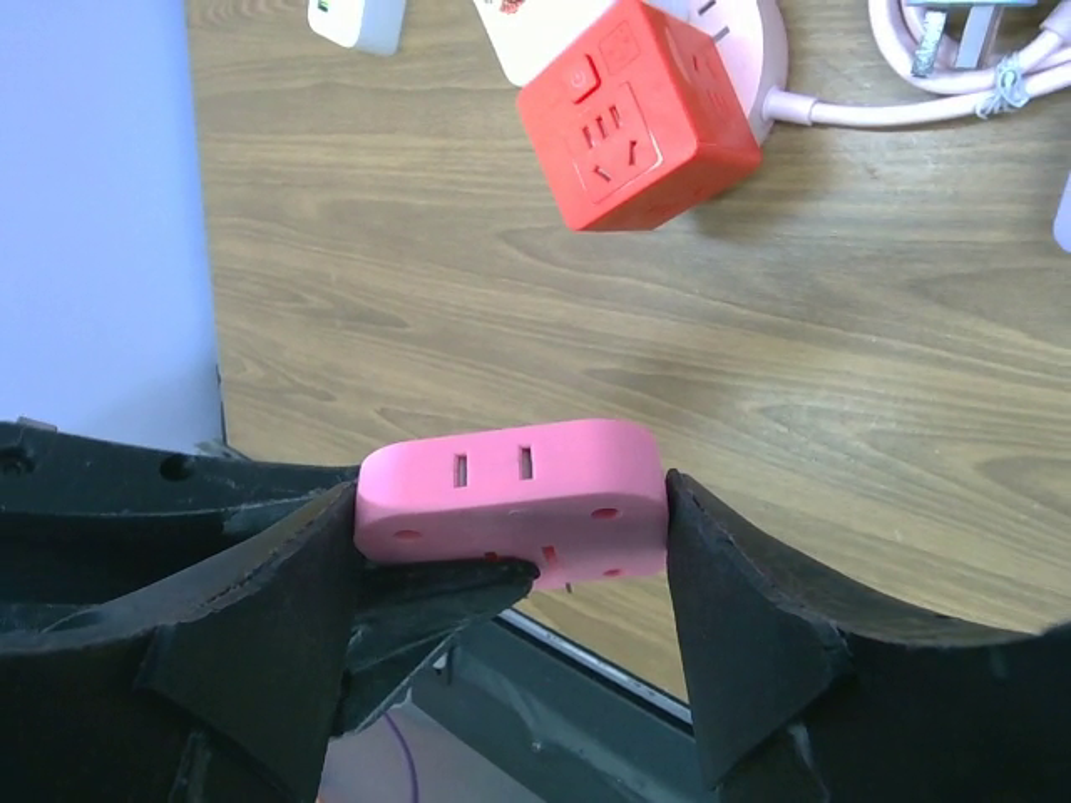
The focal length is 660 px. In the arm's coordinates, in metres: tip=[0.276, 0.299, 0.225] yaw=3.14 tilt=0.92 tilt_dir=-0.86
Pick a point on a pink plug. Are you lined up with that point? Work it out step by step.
Pink plug: pixel (566, 497)
Going straight down, the gripper lands at: (812, 370)
Gap right in the image ≈ 0.023 m, after correcting for the viewing angle (in raw pixels, the point is left of the landing spot)
Gap up in the image ≈ 0.007 m, after correcting for the viewing angle (in raw pixels, the point is below the landing spot)
Image right, in the arm's axes = (cos(yaw), sin(yaw)) = (cos(3.14), sin(3.14)) = (-1.000, 0.002)
Image up, in the arm's axes = (-sin(yaw), cos(yaw)) = (-0.002, -1.000)
Move = gap right × image right + gap up × image up = 0.023 × (-1.000, 0.002) + 0.007 × (-0.002, -1.000) = (-0.023, -0.007) m
New position = tip + move = (0.276, 0.299) + (-0.023, -0.007) = (0.253, 0.292) m
Length of the move = √((-0.023)² + (-0.007)²) = 0.024 m
Lined up (within 0.02 m)? 0.024 ≥ 0.02, so no
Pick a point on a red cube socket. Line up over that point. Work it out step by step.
Red cube socket: pixel (633, 117)
Going straight down, the gripper lands at: (812, 370)
Gap right in the image ≈ -0.035 m
Gap up in the image ≈ 0.097 m
Image right, in the arm's axes = (cos(yaw), sin(yaw)) = (cos(3.14), sin(3.14)) = (-1.000, 0.002)
Image up, in the arm's axes = (-sin(yaw), cos(yaw)) = (-0.002, -1.000)
Move = gap right × image right + gap up × image up = -0.035 × (-1.000, 0.002) + 0.097 × (-0.002, -1.000) = (0.035, -0.097) m
New position = tip + move = (0.276, 0.299) + (0.035, -0.097) = (0.311, 0.202) m
Length of the move = √(0.035² + (-0.097)²) = 0.103 m
Lined up to begin with (within 0.02 m)? 0.103 ≥ 0.02, so no
